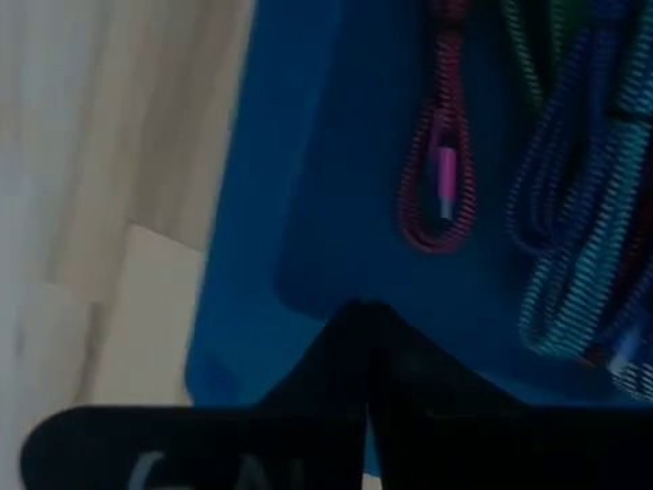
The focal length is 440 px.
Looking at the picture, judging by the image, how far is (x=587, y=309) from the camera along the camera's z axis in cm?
15.0

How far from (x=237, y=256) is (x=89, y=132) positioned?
0.08 meters

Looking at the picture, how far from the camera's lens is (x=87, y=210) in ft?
0.68

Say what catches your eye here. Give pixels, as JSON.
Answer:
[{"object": "magenta cable", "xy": [437, 178]}]

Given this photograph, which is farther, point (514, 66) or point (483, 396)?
point (514, 66)

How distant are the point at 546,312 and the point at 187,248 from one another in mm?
153

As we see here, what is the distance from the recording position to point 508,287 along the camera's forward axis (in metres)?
0.17

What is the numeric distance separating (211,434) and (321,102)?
6.06 inches

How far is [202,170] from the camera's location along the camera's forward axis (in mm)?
190

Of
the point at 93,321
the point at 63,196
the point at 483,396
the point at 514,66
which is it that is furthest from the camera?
the point at 93,321

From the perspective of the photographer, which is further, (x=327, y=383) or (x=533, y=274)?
(x=533, y=274)

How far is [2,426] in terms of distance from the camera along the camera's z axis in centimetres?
27.5

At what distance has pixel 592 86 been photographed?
133 millimetres

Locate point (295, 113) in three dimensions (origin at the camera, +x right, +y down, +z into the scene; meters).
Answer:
(-0.012, -0.052, 0.174)

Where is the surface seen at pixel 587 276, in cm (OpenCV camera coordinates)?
(8.7, 1.1, 14.6)

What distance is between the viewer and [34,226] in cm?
21.4

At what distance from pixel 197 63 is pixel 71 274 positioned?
12.6 cm

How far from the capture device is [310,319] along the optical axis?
203 mm
